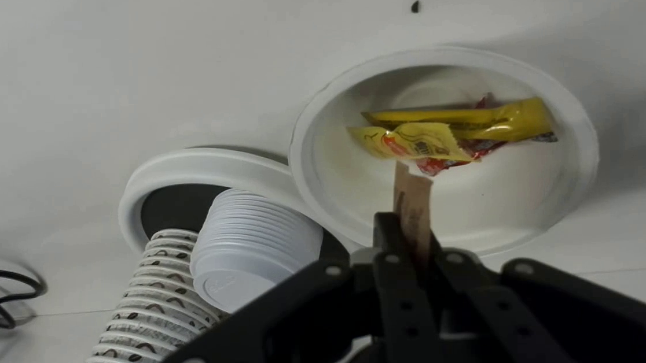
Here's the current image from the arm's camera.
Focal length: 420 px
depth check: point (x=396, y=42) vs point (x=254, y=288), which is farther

point (x=254, y=288)

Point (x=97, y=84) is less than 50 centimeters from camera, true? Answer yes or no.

yes

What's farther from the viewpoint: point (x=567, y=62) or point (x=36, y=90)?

point (x=36, y=90)

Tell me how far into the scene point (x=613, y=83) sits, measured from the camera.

22.1 centimeters

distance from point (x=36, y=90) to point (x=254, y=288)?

21.9 centimeters

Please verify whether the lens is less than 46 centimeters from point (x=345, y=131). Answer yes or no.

yes

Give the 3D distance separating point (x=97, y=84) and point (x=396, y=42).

20.8 centimeters

